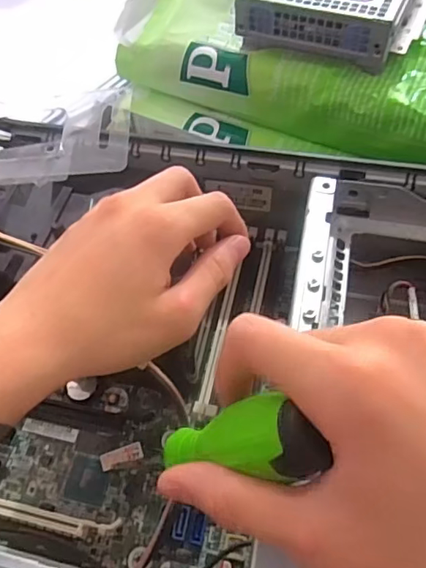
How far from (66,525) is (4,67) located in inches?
19.80

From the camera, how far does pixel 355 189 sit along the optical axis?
1.121ft

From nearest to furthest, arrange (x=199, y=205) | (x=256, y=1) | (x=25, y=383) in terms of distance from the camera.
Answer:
(x=25, y=383)
(x=199, y=205)
(x=256, y=1)

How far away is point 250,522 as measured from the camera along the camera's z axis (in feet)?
0.566

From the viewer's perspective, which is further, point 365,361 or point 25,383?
point 25,383

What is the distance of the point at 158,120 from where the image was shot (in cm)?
42.7

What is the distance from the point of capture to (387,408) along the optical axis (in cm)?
14.6

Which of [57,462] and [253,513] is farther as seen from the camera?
[57,462]

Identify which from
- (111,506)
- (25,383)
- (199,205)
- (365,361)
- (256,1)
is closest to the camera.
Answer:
(365,361)

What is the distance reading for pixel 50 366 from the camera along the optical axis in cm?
21.4

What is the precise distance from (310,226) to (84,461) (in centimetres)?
19.6

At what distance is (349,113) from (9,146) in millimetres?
243

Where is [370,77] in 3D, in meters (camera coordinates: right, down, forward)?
(0.113, -0.149, 0.376)

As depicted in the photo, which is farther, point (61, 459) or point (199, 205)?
point (61, 459)

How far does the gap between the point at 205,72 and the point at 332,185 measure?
15.8 centimetres

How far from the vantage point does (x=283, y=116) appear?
0.405 metres

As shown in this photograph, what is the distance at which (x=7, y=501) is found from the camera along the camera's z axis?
0.301 metres

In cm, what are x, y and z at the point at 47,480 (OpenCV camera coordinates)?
(-9.9, 11.6, 31.2)

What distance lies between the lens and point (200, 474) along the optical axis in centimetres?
18.8

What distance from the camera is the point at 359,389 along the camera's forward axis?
147mm

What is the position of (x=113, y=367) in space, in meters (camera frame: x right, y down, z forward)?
(-0.044, 0.037, 0.230)

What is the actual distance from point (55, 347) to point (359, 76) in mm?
296

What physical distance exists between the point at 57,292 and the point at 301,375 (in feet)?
0.379
